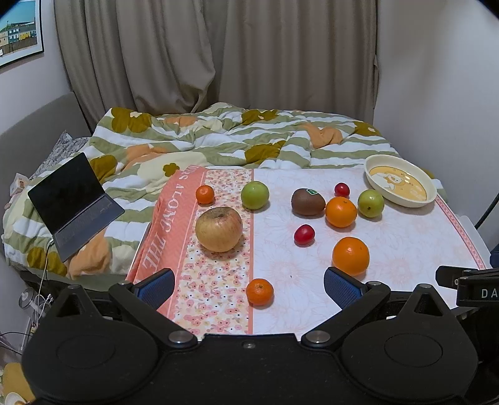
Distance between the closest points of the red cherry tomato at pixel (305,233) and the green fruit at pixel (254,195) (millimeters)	85
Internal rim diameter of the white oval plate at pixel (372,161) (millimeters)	190
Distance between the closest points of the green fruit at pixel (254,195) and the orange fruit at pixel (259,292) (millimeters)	158
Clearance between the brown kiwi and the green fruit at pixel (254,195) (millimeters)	42
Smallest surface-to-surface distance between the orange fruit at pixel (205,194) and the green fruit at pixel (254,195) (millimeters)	55
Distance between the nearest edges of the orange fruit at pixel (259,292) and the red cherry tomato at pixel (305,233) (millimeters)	95
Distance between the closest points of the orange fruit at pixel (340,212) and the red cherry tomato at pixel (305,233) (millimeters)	40
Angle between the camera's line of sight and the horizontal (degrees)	40
